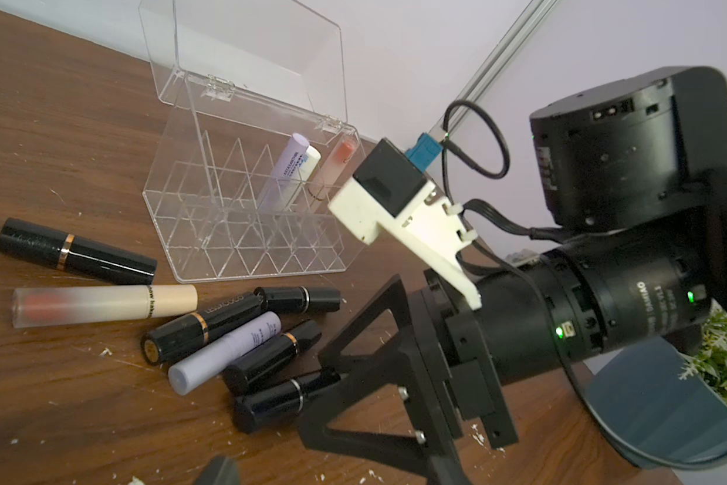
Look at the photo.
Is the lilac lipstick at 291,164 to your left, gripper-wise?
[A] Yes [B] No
[A]
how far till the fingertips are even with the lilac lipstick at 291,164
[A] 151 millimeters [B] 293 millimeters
[B]
